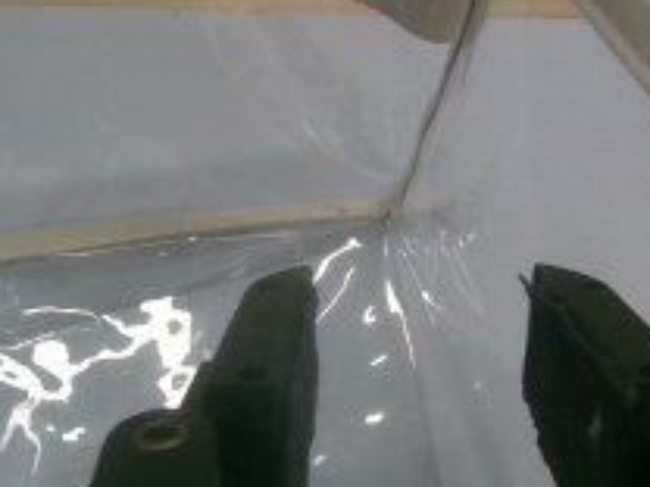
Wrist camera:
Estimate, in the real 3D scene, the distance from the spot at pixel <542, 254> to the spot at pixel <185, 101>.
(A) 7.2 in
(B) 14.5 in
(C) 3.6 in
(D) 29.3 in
A
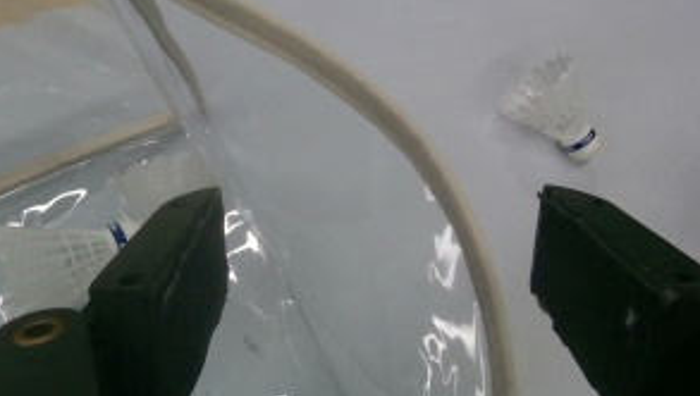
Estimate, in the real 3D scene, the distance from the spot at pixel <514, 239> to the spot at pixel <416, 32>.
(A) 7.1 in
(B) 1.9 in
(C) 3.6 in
A
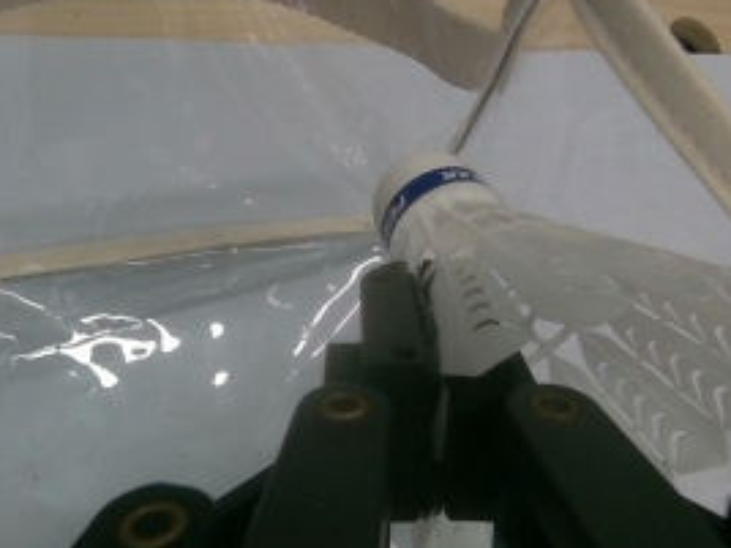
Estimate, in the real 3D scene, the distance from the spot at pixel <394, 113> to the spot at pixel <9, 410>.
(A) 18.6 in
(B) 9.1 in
B
